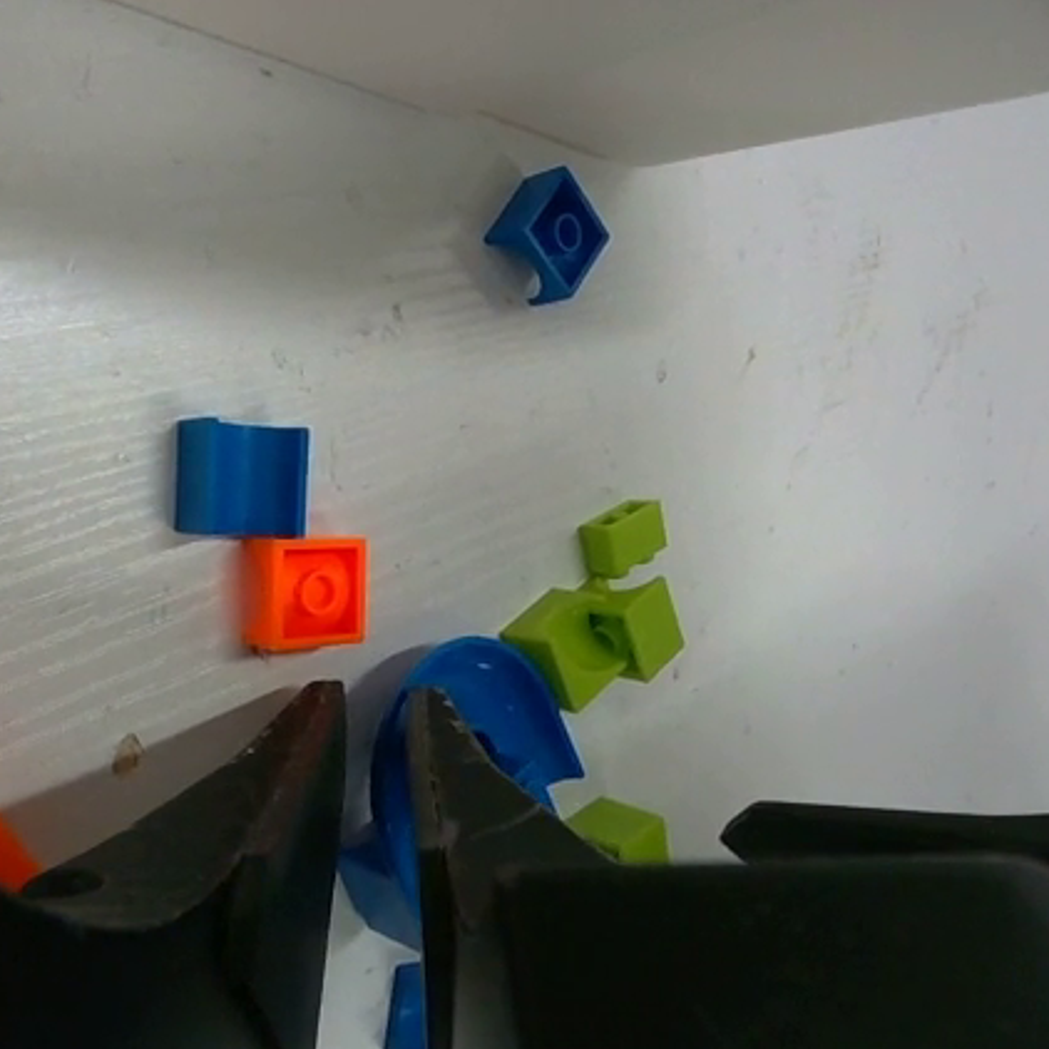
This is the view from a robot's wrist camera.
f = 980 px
Q1. The blue brick at pixel (239, 473) less wide than 4 cm? True or false?
A1. true

Q2. If I'm looking through this camera, how far away is the lime green lego at pixel (622, 831)? No need to be exact. Reply in plain English.
A2. The distance between the lens and the lime green lego at pixel (622, 831) is 19 cm.

Q3. How far is the blue brick at pixel (239, 473) from me, looking through this camera? No need to be exact. Reply in plain English.
A3. The camera is separated from the blue brick at pixel (239, 473) by 13 cm.

